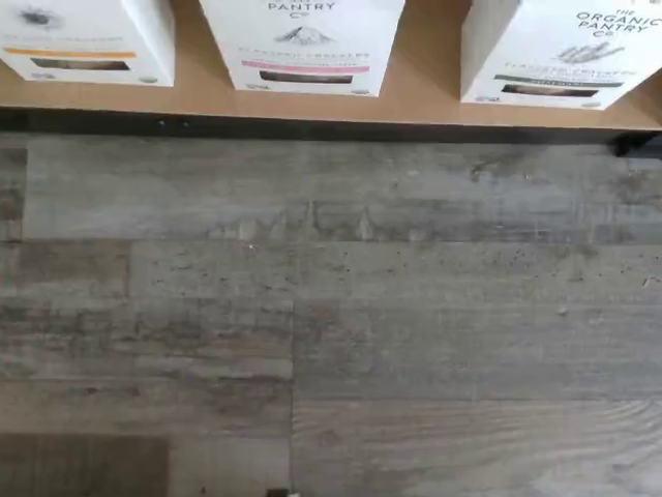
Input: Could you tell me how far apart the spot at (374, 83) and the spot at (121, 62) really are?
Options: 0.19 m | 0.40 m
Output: 0.19 m
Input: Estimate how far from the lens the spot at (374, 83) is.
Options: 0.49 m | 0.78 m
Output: 0.49 m
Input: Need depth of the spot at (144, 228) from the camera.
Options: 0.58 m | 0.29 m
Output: 0.58 m
